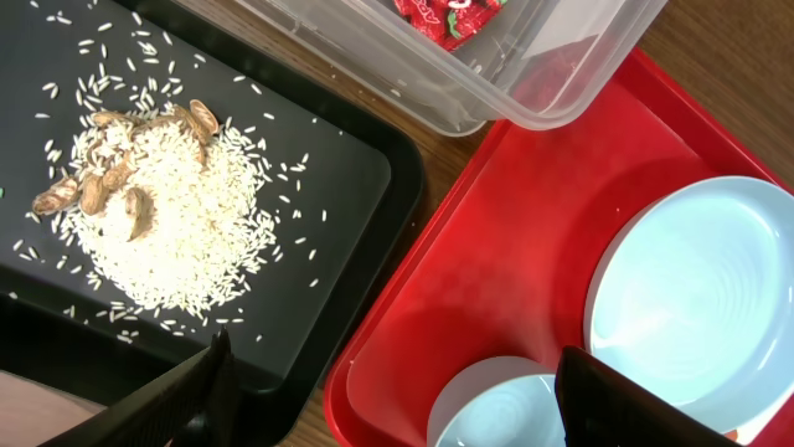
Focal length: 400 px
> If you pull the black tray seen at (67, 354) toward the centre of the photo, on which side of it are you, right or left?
Right
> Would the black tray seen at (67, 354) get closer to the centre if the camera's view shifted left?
Yes
